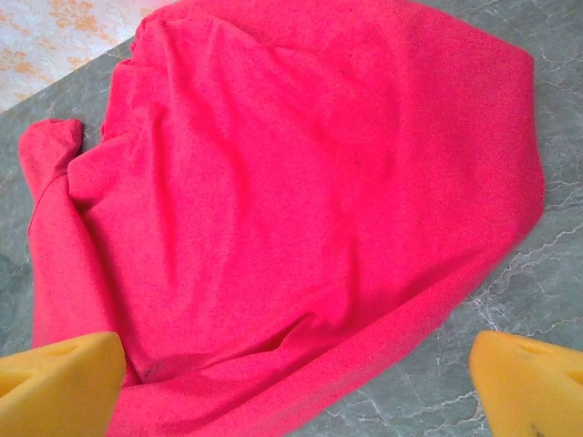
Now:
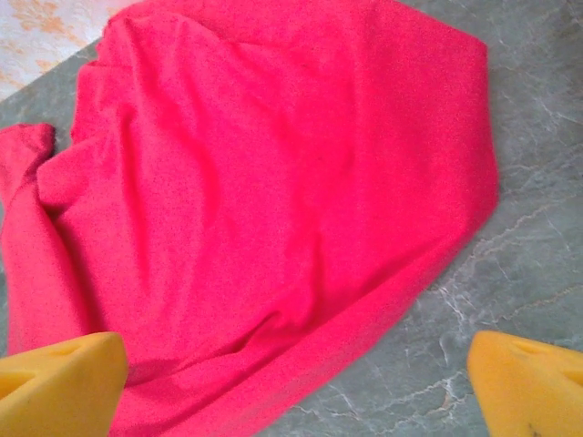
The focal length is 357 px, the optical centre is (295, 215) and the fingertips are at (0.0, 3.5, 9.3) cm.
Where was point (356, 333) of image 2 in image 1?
[396, 338]
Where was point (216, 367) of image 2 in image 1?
[247, 365]
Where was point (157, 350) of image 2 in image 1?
[184, 347]
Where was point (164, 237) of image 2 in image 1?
[193, 234]
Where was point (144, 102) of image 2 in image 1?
[177, 102]
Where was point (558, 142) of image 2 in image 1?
out of view
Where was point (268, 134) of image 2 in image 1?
[303, 137]
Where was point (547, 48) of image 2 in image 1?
out of view
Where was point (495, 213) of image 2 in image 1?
[535, 227]
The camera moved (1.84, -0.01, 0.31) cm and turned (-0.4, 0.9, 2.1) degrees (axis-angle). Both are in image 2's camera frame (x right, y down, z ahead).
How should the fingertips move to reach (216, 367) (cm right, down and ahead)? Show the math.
Same point in image 1: (247, 365)
Lens distortion: small
Corrected for the turn = (247, 365) rotated by (0.4, -0.9, -2.1) degrees = (247, 364)
Parallax in x = 247 - 216 = 31 px
Pixels from centre = 247 - 295 = -48 px
Depth = (focal length * move right - pixels from centre * move ahead) / parallax = (357 * 1.84 - (-48) * 0.31) / 31 = (656.88 - (-14.88)) / 31 = 671.76 / 31 = 21.7 cm
Right of the camera = (x - centre x) * depth / focal length = (216 - 295) * 21.7 / 357 = -4.8 cm
Down from the camera = (y - centre y) * depth / focal length = (367 - 215) * 21.7 / 357 = 9.2 cm
Offset = (right, down, depth) - fingertips = (-4.8, 9.2, 21.7) - (0.0, 3.5, 9.3) = (-4.8, 5.7, 12.4) cm
Between the fingers? no
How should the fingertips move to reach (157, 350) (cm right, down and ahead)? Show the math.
Same point in image 1: (184, 347)
Lens distortion: small
Corrected for the turn = (184, 347) rotated by (0.4, -0.9, -2.1) degrees = (183, 349)
Parallax in x = 183 - 157 = 26 px
Pixels from centre = 183 - 295 = -112 px
Depth = (focal length * move right - pixels from centre * move ahead) / parallax = (357 * 1.84 - (-112) * 0.31) / 26 = (656.88 - (-34.72)) / 26 = 691.6 / 26 = 26.6 cm
Right of the camera: about -10.4 cm
Down from the camera: about 10.2 cm
Offset = (right, down, depth) - fingertips = (-10.4, 10.2, 26.6) - (0.0, 3.5, 9.3) = (-10.4, 6.7, 17.3) cm
Between the fingers? no
